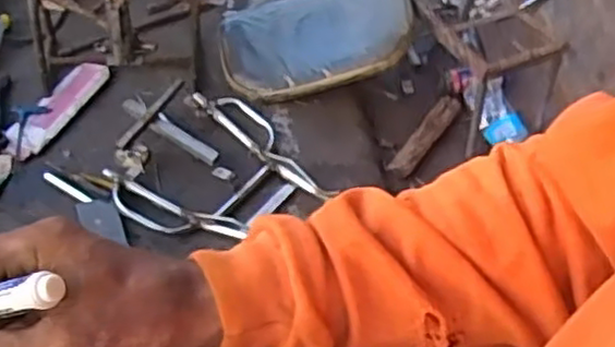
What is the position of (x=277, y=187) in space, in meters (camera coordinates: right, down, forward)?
(-0.070, 0.032, 1.697)

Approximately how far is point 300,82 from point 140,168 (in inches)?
18.91

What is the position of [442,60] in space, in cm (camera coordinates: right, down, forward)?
(36.9, -31.1, 212.7)

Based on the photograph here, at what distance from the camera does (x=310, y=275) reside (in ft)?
1.07

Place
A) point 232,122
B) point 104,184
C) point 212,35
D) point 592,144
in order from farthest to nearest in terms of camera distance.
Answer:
point 212,35
point 232,122
point 104,184
point 592,144

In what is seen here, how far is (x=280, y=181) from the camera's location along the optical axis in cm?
170.9

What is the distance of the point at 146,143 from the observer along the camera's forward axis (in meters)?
1.73

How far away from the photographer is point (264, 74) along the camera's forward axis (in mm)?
1901

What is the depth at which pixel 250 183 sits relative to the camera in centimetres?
167.9

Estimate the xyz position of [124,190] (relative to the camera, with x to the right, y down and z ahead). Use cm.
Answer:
(-40.7, 3.7, 160.4)

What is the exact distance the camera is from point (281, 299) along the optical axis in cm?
32.3

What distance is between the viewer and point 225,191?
1645 mm

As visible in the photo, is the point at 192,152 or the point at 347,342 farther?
the point at 192,152

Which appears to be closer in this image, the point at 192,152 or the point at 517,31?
the point at 192,152

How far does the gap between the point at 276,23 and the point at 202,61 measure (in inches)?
8.51

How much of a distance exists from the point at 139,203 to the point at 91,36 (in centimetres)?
64.1

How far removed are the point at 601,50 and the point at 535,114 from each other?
0.22m

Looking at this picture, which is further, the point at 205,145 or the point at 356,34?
the point at 356,34

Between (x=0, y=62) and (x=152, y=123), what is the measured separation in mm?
468

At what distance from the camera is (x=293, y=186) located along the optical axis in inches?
66.87

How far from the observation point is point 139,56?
166.6 cm

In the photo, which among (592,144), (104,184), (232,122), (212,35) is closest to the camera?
(592,144)

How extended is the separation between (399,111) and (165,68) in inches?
24.73
